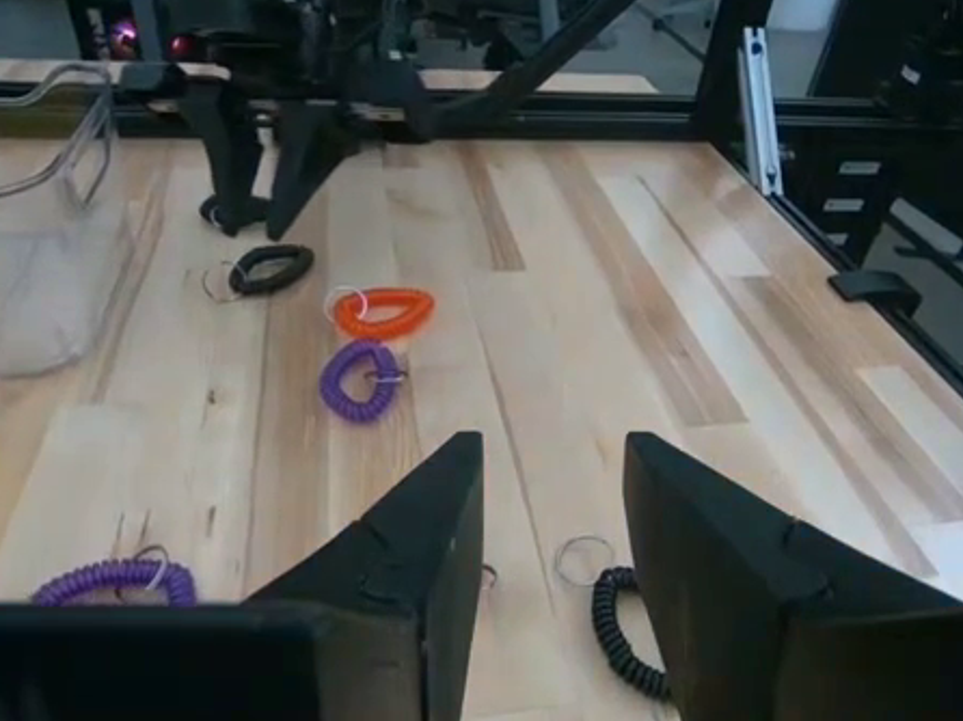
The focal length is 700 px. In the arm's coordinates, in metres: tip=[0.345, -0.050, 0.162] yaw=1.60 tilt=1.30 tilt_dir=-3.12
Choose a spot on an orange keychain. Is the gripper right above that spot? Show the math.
Orange keychain: pixel (396, 327)
Where the gripper would land: below the image
Offset right in the image: about -0.064 m
Offset up in the image: about 0.264 m
Image right, in the arm's axes = (cos(yaw), sin(yaw)) = (cos(1.60), sin(1.60)) = (-0.029, 1.000)
Image up, in the arm's axes = (-sin(yaw), cos(yaw)) = (-1.000, -0.029)
Move = offset right * image right + offset up * image up = -0.064 * (-0.029, 1.000) + 0.264 * (-1.000, -0.029) = (-0.262, -0.072) m
Target = tip + move = (0.345, -0.050) + (-0.262, -0.072) = (0.083, -0.122) m
Distance to move = sqrt((-0.262)^2 + (-0.072)^2) = 0.272 m
Lined up (within 0.02 m)? 0.272 >= 0.02, so no
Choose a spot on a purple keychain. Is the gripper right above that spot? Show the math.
Purple keychain: pixel (357, 411)
Where the gripper would land: below the image
Offset right in the image: about -0.076 m
Offset up in the image: about 0.194 m
Image right, in the arm's axes = (cos(yaw), sin(yaw)) = (cos(1.60), sin(1.60)) = (-0.029, 1.000)
Image up, in the arm's axes = (-sin(yaw), cos(yaw)) = (-1.000, -0.029)
Move = offset right * image right + offset up * image up = -0.076 * (-0.029, 1.000) + 0.194 * (-1.000, -0.029) = (-0.192, -0.082) m
Target = tip + move = (0.345, -0.050) + (-0.192, -0.082) = (0.153, -0.132) m
Distance to move = sqrt((-0.192)^2 + (-0.082)^2) = 0.209 m
Lined up (within 0.02 m)? 0.209 >= 0.02, so no
